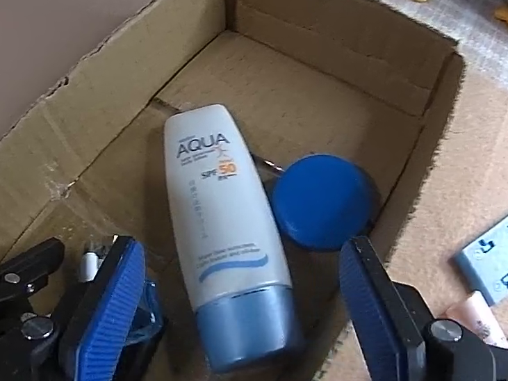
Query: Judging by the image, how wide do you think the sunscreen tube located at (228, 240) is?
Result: 4.6 cm
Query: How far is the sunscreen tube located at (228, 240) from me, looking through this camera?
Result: 18.2 cm
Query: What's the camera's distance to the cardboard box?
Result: 27.6 cm
